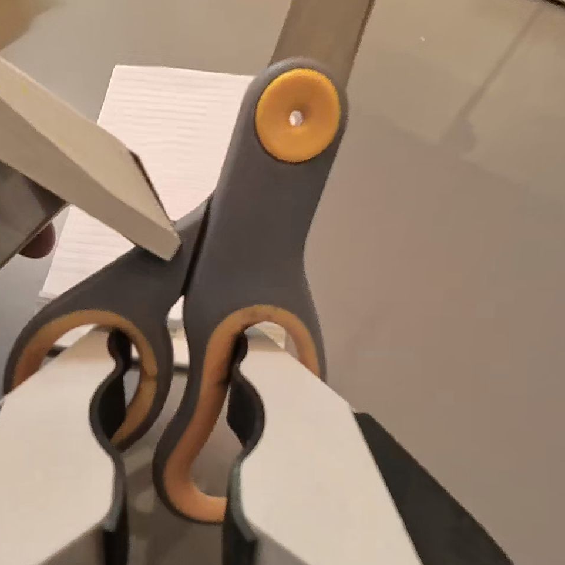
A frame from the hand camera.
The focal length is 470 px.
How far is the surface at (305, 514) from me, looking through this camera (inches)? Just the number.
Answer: 2.8
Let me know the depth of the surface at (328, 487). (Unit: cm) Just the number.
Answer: 7.6
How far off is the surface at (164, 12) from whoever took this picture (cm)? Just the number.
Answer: 36.8
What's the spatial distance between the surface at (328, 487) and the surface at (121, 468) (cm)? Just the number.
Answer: 3.4
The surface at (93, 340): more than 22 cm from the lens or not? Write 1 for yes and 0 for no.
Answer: 0
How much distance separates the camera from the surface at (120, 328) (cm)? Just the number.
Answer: 11.1
